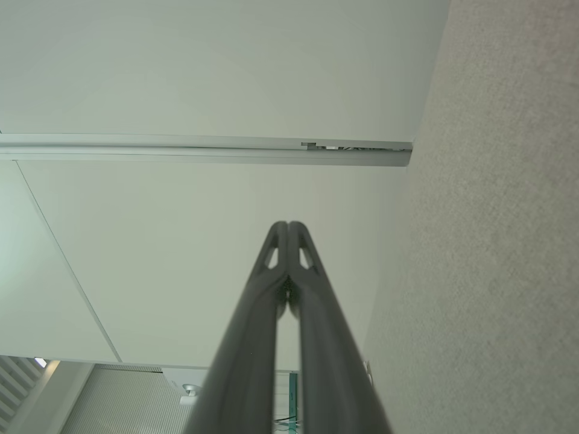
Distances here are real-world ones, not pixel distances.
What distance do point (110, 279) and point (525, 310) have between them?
1.132m

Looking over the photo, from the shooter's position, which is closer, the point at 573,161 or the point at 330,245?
the point at 573,161

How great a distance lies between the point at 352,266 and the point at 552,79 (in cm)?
80.3

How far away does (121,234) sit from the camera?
88.3cm

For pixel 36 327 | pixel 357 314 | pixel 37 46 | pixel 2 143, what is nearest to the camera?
pixel 37 46

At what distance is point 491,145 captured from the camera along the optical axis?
0.208m

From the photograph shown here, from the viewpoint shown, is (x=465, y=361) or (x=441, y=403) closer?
(x=465, y=361)

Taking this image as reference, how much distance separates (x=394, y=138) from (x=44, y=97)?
2.675 feet

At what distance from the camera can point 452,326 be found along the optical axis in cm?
25.6

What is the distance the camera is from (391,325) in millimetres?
430

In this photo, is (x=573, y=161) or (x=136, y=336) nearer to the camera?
(x=573, y=161)

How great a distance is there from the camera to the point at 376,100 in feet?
2.079

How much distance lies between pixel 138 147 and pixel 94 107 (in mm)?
125

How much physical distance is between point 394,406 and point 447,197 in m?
0.306

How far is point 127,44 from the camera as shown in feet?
1.926

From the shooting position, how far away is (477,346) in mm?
219

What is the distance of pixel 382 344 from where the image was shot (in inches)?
18.72

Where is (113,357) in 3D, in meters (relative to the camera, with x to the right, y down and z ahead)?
(-0.773, 0.618, 1.281)

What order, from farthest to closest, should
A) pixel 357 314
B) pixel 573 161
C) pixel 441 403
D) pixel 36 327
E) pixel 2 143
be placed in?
1. pixel 36 327
2. pixel 357 314
3. pixel 2 143
4. pixel 441 403
5. pixel 573 161

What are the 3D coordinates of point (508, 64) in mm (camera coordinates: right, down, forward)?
(148, -104, 192)

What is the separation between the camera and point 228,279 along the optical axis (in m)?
0.981

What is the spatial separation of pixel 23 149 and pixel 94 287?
50.7 cm

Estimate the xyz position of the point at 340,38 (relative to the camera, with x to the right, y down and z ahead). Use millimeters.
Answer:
(99, -347, 565)
